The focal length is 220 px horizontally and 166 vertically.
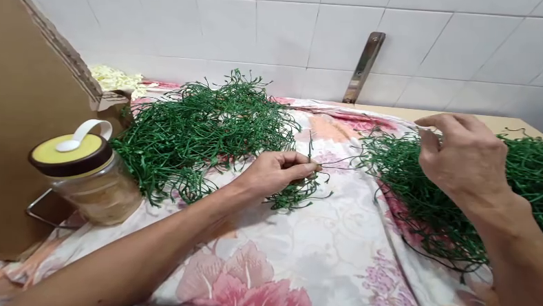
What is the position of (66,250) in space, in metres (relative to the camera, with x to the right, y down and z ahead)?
(-0.274, 0.168, 0.334)

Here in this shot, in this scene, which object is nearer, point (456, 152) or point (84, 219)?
point (456, 152)

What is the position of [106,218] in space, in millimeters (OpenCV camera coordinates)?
(-234, 118, 342)

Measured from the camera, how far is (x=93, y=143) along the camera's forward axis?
0.819 feet

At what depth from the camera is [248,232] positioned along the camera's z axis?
1.169ft

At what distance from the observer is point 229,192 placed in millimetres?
291

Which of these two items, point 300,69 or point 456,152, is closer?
point 456,152

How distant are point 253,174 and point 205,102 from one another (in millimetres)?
263

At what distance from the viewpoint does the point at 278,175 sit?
29.8cm

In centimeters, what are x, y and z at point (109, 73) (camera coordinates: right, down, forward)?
(-50.5, -32.4, 65.1)

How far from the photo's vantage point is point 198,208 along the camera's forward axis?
0.28m

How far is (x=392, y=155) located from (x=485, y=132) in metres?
0.22

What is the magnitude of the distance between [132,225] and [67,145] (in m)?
0.19

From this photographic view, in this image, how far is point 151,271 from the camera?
0.28 m

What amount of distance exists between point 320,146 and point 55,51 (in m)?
0.48

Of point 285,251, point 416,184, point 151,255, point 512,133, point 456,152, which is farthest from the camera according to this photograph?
point 512,133

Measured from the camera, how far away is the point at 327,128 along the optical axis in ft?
1.78

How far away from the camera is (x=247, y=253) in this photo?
33.6 cm

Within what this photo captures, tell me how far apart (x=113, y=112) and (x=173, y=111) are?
0.327 ft

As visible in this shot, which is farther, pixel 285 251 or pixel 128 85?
pixel 128 85

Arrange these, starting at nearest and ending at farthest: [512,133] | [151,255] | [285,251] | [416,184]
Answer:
[151,255], [285,251], [416,184], [512,133]

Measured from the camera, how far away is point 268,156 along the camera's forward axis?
0.33 meters

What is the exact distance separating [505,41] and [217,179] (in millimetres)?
758
